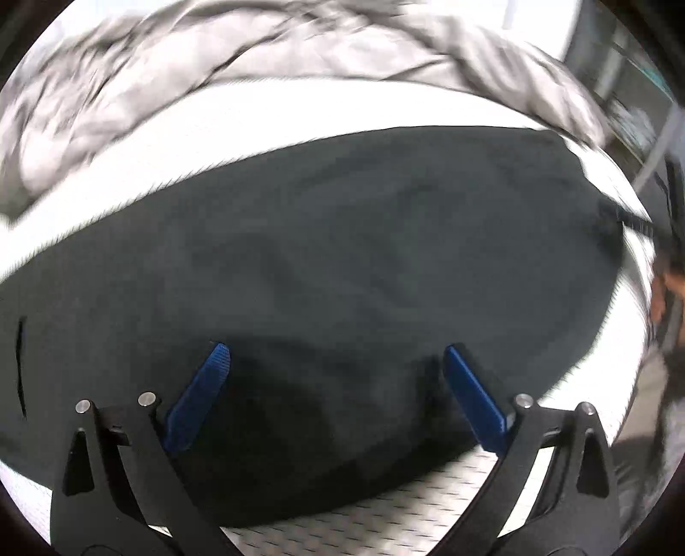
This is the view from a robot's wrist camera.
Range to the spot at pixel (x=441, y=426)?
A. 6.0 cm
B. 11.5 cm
B.
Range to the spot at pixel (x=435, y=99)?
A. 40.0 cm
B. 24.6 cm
A.
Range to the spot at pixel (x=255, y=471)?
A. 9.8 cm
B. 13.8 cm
A.
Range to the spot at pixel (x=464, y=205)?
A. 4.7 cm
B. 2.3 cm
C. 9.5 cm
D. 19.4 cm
D.
